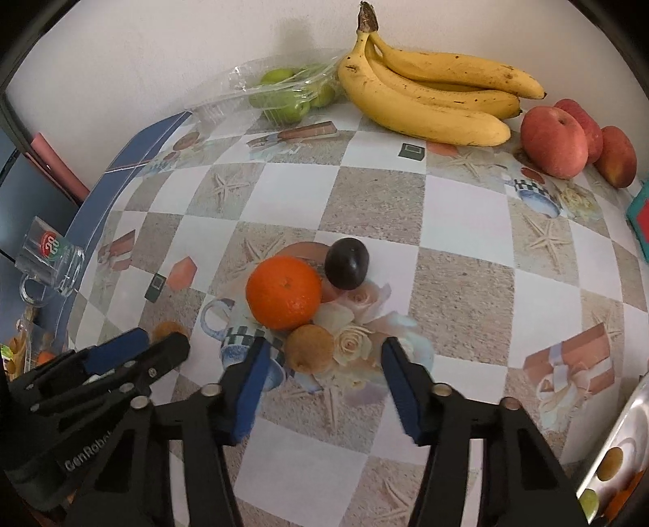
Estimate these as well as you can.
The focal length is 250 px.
Q1. From where this photo was taken, how far away is point (275, 476)?
(a) 0.068 metres
(b) 0.107 metres
A1. b

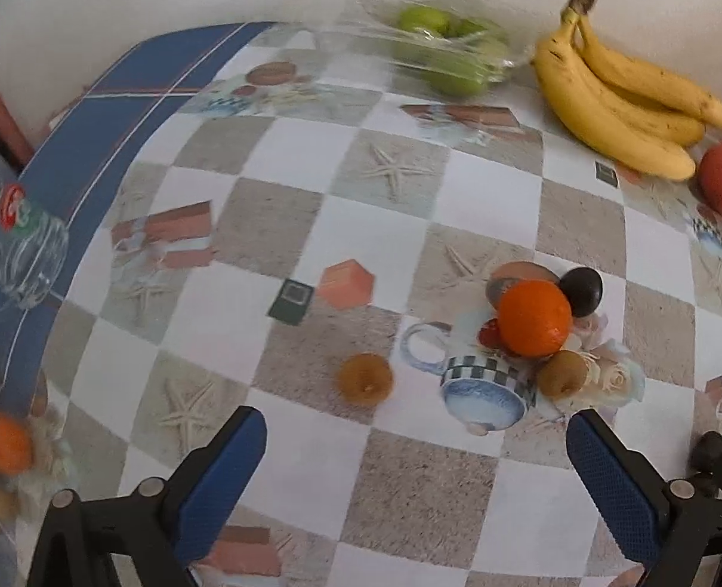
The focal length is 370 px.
Q2. From where this photo was taken, how far away is point (167, 133)?
(a) 0.165 metres
(b) 0.265 metres
(c) 0.103 metres
A2. b

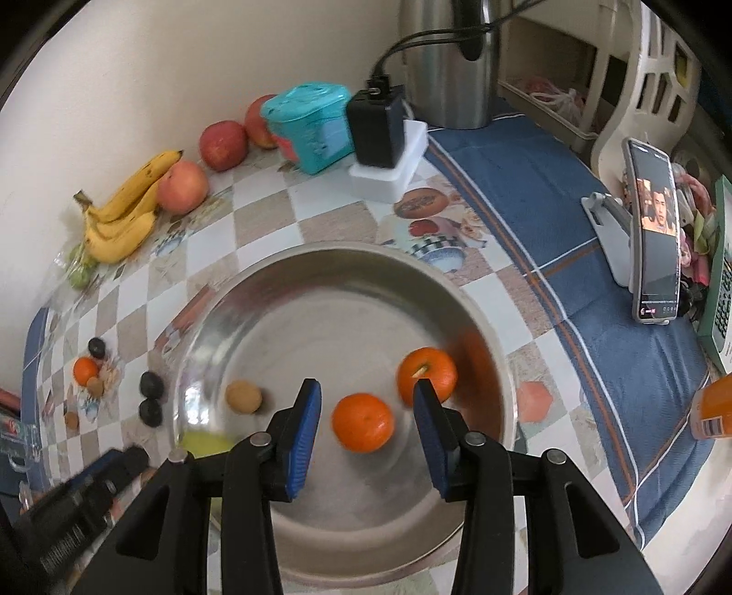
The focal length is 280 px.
Q3. From where this photo was taken, how far away is point (201, 369)?
(a) 0.549 metres
(b) 0.929 metres
(c) 0.324 metres
(d) 0.191 metres
A3. d

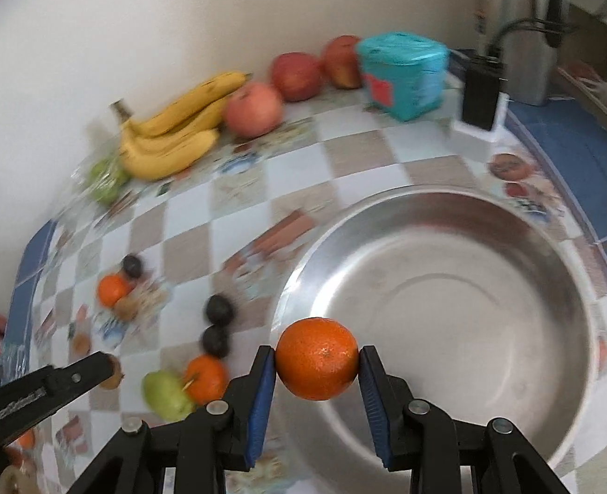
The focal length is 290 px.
Q4. From where this photo was taken, how far away is point (492, 286)?
(a) 0.256 metres
(b) 0.182 metres
A4. b

